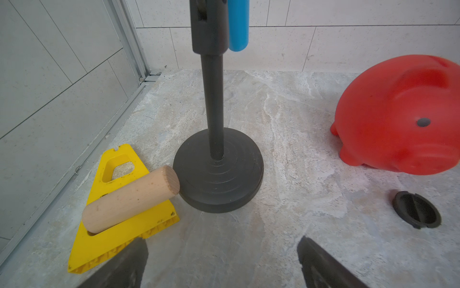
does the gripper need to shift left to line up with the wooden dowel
yes

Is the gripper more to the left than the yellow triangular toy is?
no

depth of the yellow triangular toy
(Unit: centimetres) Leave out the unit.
14.3

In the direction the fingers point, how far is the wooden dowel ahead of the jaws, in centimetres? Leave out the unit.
4.8

